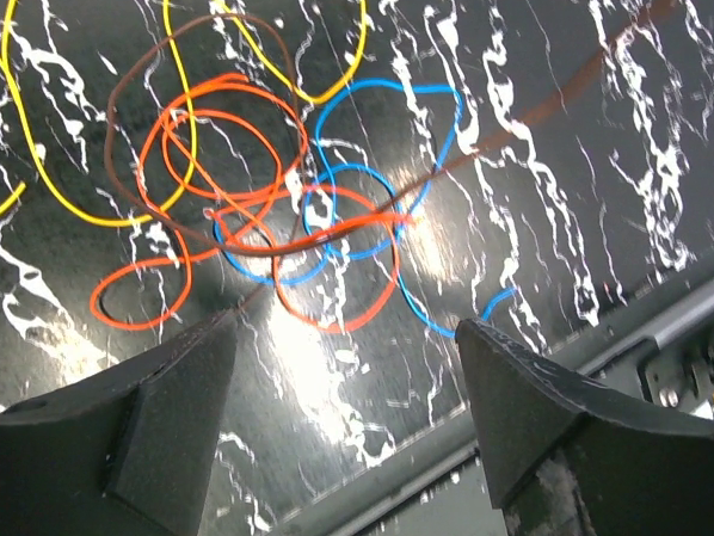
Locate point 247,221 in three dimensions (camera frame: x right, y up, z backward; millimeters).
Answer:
(-66, 28, -282)

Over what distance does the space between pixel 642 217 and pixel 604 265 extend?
0.060 m

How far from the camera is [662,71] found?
40.5cm

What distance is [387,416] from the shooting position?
31.9 centimetres

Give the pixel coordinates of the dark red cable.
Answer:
(543, 114)

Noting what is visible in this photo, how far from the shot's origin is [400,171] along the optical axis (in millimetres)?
317

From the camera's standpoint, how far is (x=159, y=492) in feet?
0.287

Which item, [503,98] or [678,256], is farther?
[678,256]

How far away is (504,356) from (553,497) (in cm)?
3.4

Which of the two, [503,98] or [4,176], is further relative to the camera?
[503,98]

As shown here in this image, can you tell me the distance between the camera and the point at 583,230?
1.239ft

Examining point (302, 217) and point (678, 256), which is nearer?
point (302, 217)

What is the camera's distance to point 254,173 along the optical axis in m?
0.283

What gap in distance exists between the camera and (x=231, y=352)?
141 mm

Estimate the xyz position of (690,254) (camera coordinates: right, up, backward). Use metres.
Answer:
(0.308, 0.012, -0.426)

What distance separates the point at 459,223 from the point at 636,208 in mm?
181

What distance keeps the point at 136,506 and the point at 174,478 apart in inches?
0.70

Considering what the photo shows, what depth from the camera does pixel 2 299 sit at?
23.9 cm
